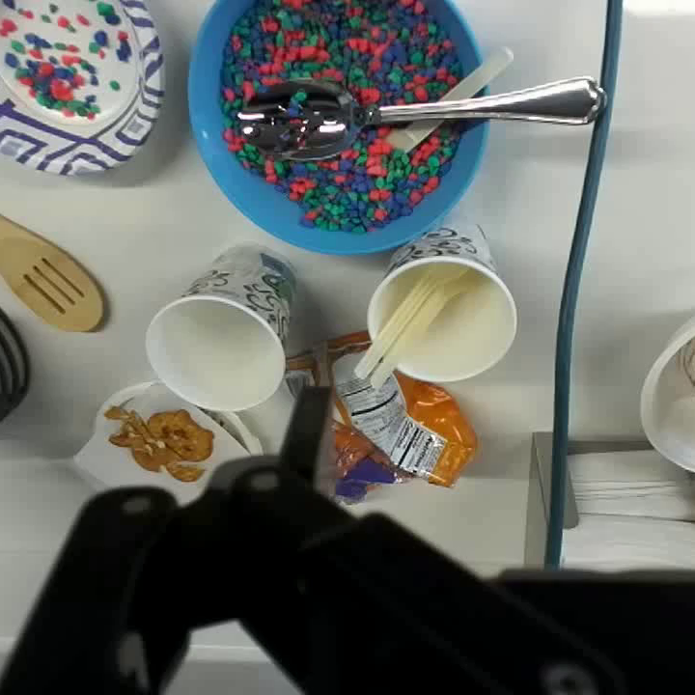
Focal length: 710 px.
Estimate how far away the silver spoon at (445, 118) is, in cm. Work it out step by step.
True size ~ 20.7 cm
Edges: (237, 121), (596, 117)
Size in pixels = sqrt((596 - 237)**2 + (121 - 117)**2) = 359 px
Distance from the camera = focal length * true size / size in pixels = 710 * 20.7 / 359 = 40.9 cm
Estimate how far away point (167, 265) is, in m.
0.55
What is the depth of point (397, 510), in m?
0.67
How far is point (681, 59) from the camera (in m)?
0.44
